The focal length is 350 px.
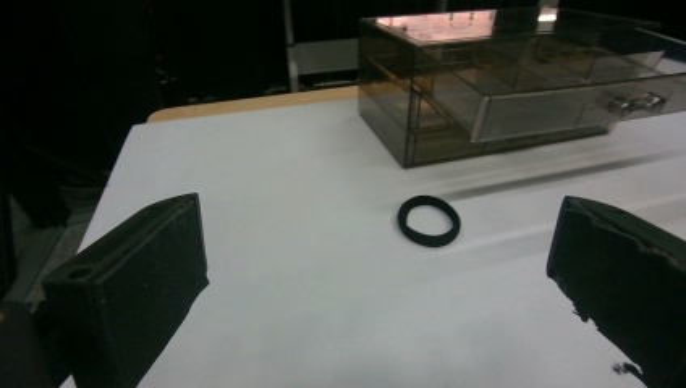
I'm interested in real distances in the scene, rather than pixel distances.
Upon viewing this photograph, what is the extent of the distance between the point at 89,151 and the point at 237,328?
1527mm

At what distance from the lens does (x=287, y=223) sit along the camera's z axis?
0.857ft

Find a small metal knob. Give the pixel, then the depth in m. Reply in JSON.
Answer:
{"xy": [635, 102], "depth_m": 0.225}

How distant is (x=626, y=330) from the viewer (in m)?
0.07

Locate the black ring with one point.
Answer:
[427, 220]

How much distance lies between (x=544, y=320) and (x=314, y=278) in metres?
0.13

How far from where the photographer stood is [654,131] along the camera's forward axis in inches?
14.37

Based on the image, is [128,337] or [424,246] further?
[424,246]

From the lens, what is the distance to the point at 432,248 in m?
0.24

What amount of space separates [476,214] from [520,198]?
46 mm

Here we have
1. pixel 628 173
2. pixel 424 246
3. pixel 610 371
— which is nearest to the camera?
pixel 610 371

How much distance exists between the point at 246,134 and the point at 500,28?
0.949ft

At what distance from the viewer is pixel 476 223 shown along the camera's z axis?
10.07 inches

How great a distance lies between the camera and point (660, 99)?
22.7 centimetres

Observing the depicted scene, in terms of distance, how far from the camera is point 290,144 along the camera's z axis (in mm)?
357

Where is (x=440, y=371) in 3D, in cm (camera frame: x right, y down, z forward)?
(4.8, 8.7, 17.1)

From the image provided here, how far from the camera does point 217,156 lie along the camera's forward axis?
1.124 ft

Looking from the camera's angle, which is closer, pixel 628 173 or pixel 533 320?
pixel 533 320

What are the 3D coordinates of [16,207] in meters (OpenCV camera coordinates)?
(-1.199, 0.049, 1.282)
